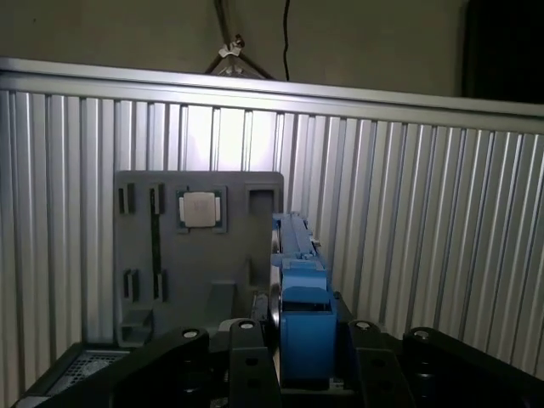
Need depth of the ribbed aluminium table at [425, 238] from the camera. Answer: approximately 45.0 cm
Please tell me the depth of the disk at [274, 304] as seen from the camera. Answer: approximately 13.8 cm
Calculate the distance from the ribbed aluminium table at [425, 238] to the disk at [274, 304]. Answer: approximately 37.4 cm
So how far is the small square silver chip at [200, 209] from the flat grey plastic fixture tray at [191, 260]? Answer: approximately 7.1 cm
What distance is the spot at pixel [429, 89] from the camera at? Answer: approximately 121.8 cm
